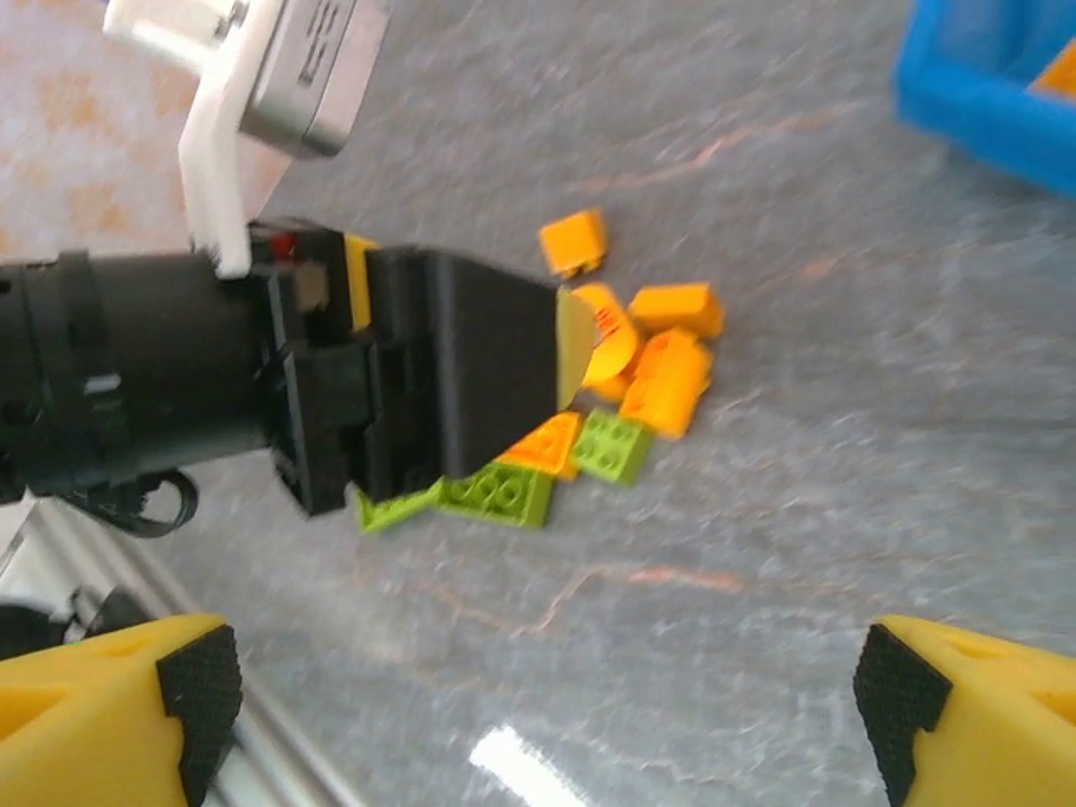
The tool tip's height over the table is twenty-three centimetres.
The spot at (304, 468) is twenty-two centimetres above the table.
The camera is thirty-two centimetres above the table.
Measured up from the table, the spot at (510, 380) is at nineteen centimetres.
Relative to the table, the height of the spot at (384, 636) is zero centimetres.
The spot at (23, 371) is twenty-six centimetres above the table.
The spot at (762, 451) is zero centimetres above the table.
